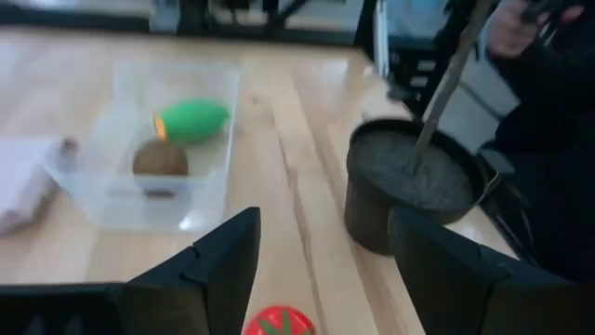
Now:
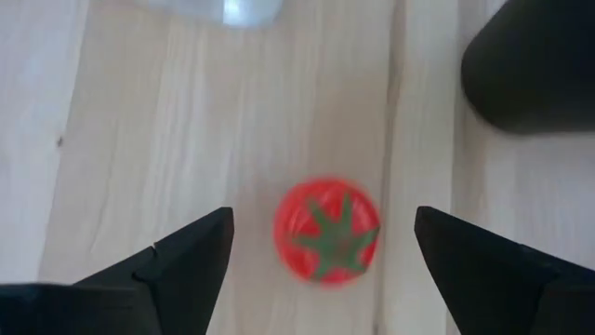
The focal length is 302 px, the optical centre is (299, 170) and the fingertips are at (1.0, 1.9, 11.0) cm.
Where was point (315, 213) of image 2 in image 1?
[266, 329]
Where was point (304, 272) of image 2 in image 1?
out of view
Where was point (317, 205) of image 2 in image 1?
[266, 323]
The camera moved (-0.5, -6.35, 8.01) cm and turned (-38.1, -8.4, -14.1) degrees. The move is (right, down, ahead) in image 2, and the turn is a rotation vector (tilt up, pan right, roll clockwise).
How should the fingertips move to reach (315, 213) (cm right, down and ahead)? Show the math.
Match in image 1: (266, 329)
Lens distortion: small
Without the rotation = (266, 329) rotated by (38.1, 8.4, 14.1) degrees = (303, 110)
Parallax in y = 110 − 213 = -103 px
Pixels from centre = 110 − 170 = -60 px
Depth = (focal length × move down − pixels from centre × move ahead) / parallax = (302 × (-6.35) − (-60) × 8.01) / (-103) = (-1917.7 − (-480.6)) / (-103) = -1437.1 / (-103) = 14.0 cm
Right of the camera = (x − centre x) × depth / focal length = (315 − 299) × 14.0 / 302 = 0.7 cm
Down from the camera = (y − centre y) × depth / focal length = (213 − 170) × 14.0 / 302 = 2.0 cm
From the fingertips = (right, down, depth) − fingertips = (0.7, 2.0, 14.0) − (1.0, 1.9, 11.0) = (-0.3, 0.1, 3.0) cm
Would closing now pinch that exact spot? no
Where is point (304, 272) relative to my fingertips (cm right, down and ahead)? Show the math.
Match in image 1: out of view, so can't triangulate
Depth ≈ 13.4 cm
Right of the camera = (x − centre x) × depth / focal length = (304 − 299) × 13.4 / 302 = 0.2 cm
Down from the camera = (y − centre y) × depth / focal length = (272 − 170) × 13.4 / 302 = 4.5 cm
From the fingertips = (right, down, depth) − fingertips = (0.2, 4.5, 13.4) − (1.0, 1.9, 11.0) = (-0.8, 2.6, 2.4) cm
Would closing now pinch that exact spot? no
